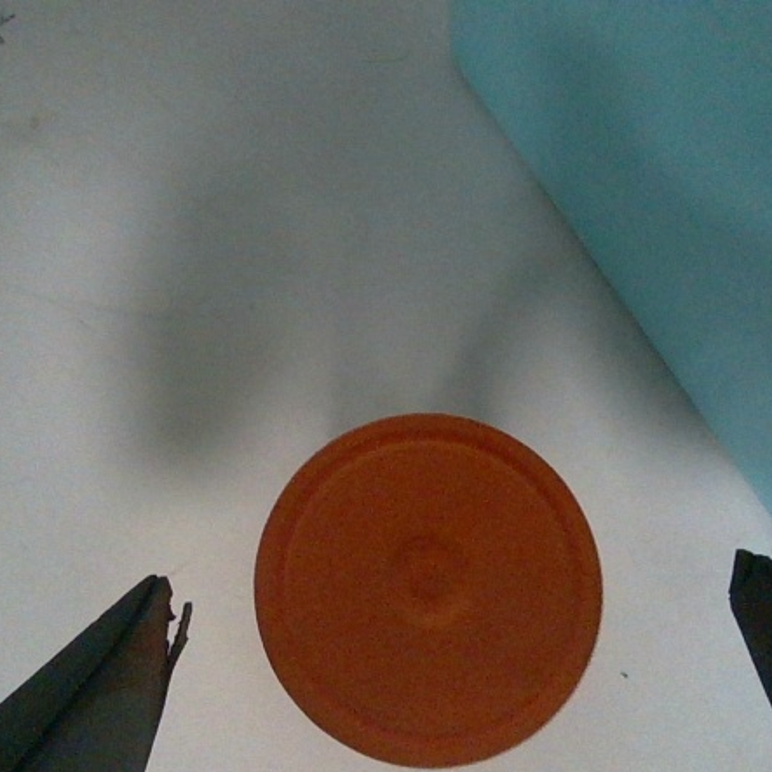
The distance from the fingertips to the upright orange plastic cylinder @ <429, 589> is 0.007 meters.
